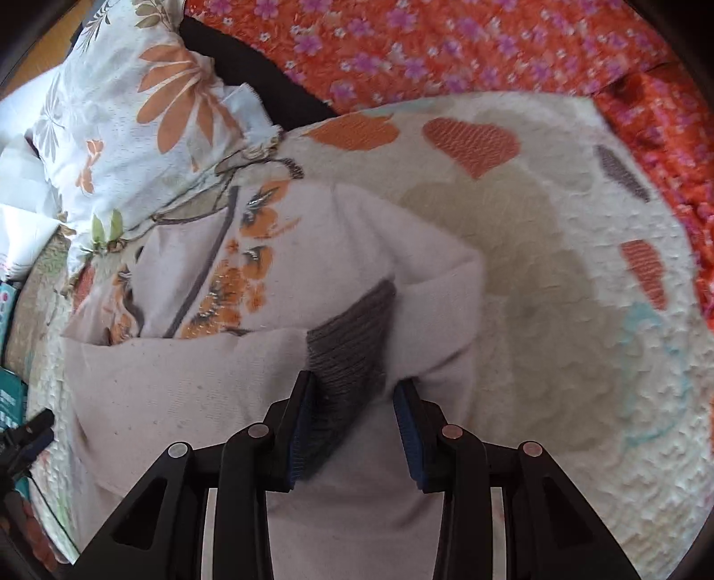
### What's the depth to point (119,339) (centimetres)?
It's about 20.2 cm away.

### Tell me the distance from the camera to point (213,224). (Unit: centimetres)
It's roughly 20.8 cm from the lens.

### Pick the farther one: point (209,143) or point (445,336).
My answer is point (209,143).

### By what amount is point (196,312) deeper than point (317,406) (centimetres)?
6.8 cm behind.

### Given 10 cm, is point (516,312) nearer the camera than that? (Y/N)
N.

### What distance separates point (209,143) from point (445,336) (centimetres)?
30.7 cm

